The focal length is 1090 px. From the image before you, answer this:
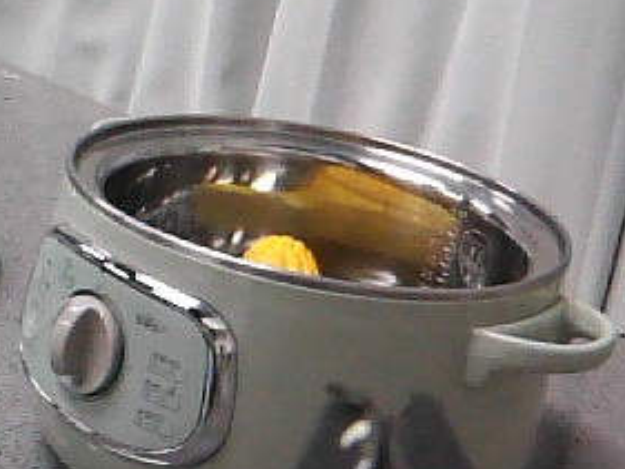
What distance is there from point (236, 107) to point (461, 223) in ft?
1.58

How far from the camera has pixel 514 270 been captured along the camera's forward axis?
531 mm

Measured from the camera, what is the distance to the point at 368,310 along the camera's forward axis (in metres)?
0.41

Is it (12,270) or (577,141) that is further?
(577,141)

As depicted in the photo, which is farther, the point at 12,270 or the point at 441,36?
the point at 441,36

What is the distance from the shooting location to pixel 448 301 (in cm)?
41.5

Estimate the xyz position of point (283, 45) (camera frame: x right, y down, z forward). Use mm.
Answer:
(-25, -166, 952)

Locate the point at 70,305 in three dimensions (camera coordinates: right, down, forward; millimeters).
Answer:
(-95, 27, 438)

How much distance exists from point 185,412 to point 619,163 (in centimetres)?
45.4

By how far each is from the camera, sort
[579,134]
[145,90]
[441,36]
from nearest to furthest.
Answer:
[579,134] < [441,36] < [145,90]

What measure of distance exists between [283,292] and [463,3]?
510mm

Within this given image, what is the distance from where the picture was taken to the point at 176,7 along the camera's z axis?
1030 mm

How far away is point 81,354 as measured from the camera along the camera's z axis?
1.419 feet

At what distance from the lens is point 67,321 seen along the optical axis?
1.432 ft

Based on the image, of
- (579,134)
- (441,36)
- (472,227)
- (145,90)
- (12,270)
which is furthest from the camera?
(145,90)

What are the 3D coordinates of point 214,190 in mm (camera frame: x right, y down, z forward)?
(-53, -24, 595)

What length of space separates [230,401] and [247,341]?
0.079 ft

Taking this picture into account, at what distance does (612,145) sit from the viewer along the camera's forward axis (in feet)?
2.51

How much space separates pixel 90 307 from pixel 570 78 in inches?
17.97

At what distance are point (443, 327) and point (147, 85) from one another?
2.326ft

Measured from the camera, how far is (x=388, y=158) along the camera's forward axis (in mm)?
611

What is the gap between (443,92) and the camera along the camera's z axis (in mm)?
853

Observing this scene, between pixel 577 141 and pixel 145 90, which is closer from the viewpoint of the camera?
pixel 577 141
